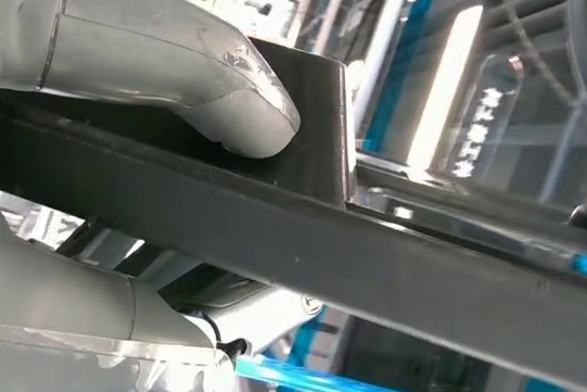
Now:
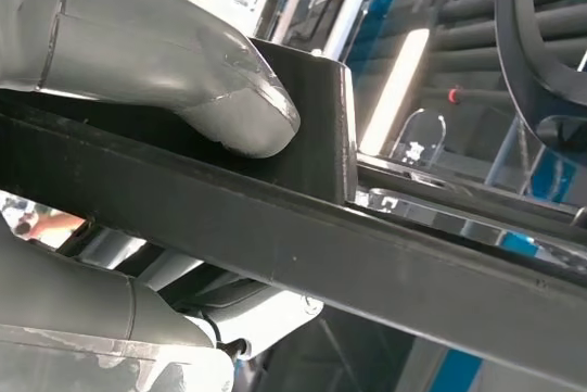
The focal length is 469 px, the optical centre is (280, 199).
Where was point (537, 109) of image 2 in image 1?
out of view
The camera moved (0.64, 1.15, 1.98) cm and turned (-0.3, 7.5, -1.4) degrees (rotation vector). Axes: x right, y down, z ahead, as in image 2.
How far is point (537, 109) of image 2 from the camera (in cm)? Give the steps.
Same point in image 1: out of view, so can't triangulate
Depth ≈ 31.1 cm
